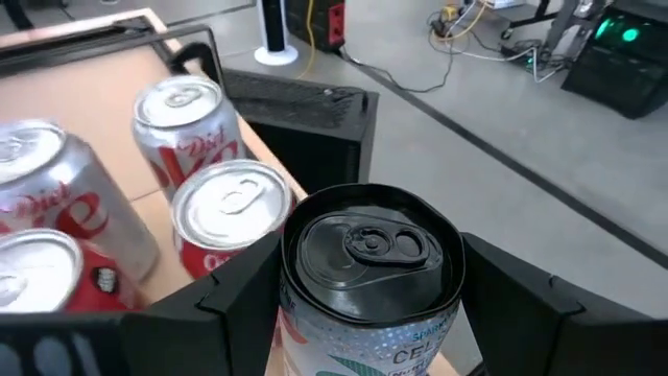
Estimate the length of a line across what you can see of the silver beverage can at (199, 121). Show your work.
True size ≈ 6.3 cm
Edges: (143, 154), (231, 103)
Apparent size = sqrt((231 - 143)^2 + (154 - 103)^2) = 102 px
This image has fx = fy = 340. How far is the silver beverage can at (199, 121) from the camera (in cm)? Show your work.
Distance from the camera = focal length * true size / apparent size = 340 * 6.3 / 102 = 21.0 cm
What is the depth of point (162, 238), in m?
0.289
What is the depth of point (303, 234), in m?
0.103
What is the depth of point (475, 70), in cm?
226.7
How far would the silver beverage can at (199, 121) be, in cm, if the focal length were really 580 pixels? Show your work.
Distance from the camera = focal length * true size / apparent size = 580 * 6.3 / 102 = 35.8 cm
